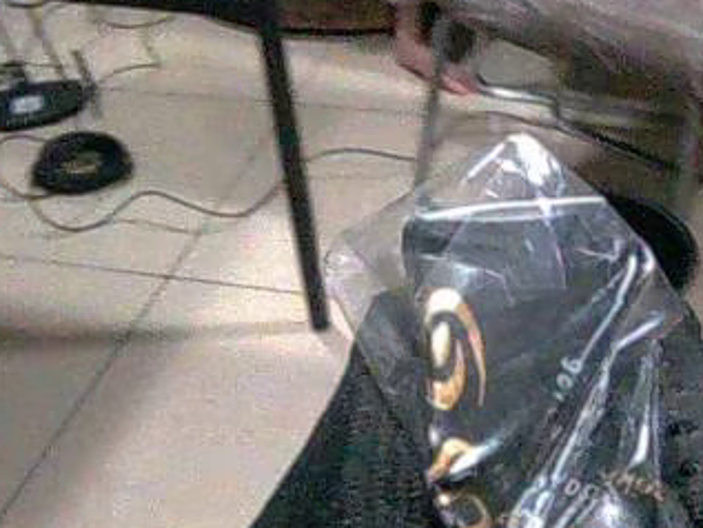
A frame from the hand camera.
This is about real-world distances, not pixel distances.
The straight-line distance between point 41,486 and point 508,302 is 1098 mm.
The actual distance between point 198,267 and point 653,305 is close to 1308 mm.
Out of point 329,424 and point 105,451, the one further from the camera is point 105,451.
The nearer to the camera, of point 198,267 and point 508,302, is point 508,302.
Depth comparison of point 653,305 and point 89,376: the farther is point 89,376.
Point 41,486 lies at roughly 1079 mm from the camera.
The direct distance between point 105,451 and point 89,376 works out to 137 mm.
